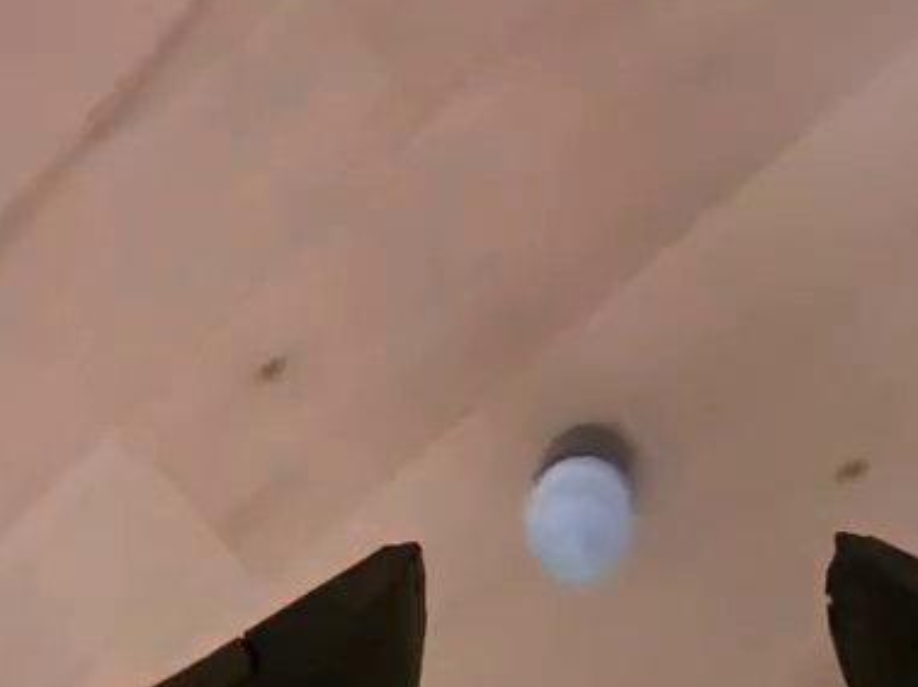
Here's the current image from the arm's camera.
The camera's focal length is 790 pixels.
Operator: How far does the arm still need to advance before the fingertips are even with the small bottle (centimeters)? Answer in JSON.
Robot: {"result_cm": 2.9}
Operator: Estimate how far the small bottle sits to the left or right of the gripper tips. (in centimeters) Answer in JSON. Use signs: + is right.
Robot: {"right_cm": -0.4}
